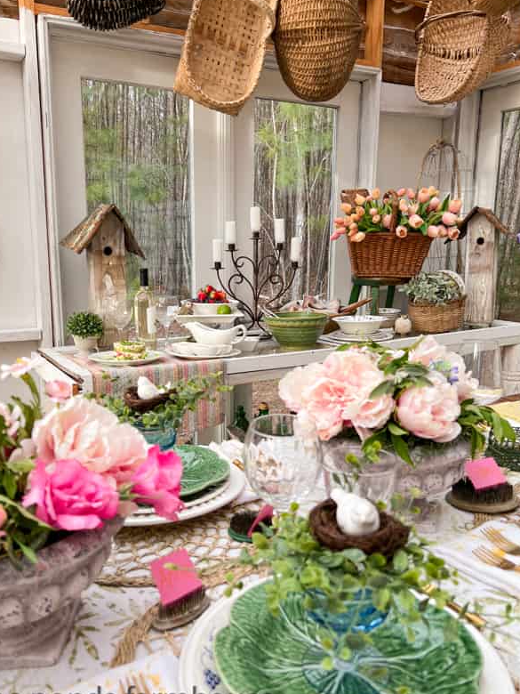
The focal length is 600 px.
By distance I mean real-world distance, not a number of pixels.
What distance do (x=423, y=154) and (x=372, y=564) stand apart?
8.78 ft

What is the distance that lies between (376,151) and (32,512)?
93.6 inches

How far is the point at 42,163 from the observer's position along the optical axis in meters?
1.92

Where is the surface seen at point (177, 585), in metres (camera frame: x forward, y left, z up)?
(0.62, 0.09, -0.25)

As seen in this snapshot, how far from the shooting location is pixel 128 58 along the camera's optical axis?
2.06 metres

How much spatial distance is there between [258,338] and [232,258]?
388 mm

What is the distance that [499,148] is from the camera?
8.97ft

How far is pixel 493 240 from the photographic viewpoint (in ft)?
8.05

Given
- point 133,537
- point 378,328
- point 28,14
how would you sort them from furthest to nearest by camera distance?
point 378,328 → point 28,14 → point 133,537

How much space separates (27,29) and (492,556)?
1.91 meters

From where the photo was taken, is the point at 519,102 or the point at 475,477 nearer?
the point at 475,477

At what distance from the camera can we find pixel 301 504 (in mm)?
773

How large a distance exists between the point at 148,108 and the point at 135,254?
1.76 ft

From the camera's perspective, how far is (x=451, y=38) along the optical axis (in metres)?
2.16

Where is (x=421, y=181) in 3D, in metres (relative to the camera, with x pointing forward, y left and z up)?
(2.84, -0.75, 0.77)

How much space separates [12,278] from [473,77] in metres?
1.71

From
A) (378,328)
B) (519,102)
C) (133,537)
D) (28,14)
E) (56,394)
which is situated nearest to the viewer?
(56,394)

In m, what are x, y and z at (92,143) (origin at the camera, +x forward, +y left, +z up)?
(2.07, 0.58, 0.70)

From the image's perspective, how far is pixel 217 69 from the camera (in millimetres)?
2003

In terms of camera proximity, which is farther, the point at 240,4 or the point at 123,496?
the point at 240,4

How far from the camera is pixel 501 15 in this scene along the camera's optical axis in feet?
7.29

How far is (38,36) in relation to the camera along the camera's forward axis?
1.84 m
